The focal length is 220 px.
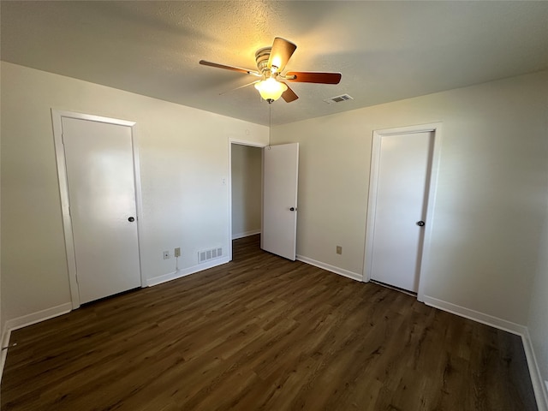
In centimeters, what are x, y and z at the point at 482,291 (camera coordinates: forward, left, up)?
(227, -216, -89)

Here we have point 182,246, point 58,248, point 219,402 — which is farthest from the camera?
point 182,246

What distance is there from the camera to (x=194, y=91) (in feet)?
8.19

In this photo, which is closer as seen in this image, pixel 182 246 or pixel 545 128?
pixel 545 128

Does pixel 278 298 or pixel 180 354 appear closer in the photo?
pixel 180 354

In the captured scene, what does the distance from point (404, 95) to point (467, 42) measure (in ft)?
3.32

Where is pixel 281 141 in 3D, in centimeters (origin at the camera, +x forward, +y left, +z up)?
(404, -13, 117)

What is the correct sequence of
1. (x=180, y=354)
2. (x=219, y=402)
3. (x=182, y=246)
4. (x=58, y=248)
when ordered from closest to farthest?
(x=219, y=402) → (x=180, y=354) → (x=58, y=248) → (x=182, y=246)

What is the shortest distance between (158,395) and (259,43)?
255cm

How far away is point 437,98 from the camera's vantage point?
2424 millimetres

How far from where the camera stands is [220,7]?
1271 millimetres

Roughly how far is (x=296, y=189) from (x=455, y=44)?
8.08ft

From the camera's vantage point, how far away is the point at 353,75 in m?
2.06

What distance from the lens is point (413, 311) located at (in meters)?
2.47

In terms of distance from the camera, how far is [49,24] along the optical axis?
4.67ft

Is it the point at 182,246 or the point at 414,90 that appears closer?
the point at 414,90

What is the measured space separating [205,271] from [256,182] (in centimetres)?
287

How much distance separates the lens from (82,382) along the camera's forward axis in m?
1.57

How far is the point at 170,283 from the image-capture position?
3.01 metres

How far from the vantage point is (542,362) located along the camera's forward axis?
1583 mm

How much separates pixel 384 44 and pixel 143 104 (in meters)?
2.64

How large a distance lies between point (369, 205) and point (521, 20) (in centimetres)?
203

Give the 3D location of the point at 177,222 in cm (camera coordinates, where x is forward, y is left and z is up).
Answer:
(314, 138, -24)
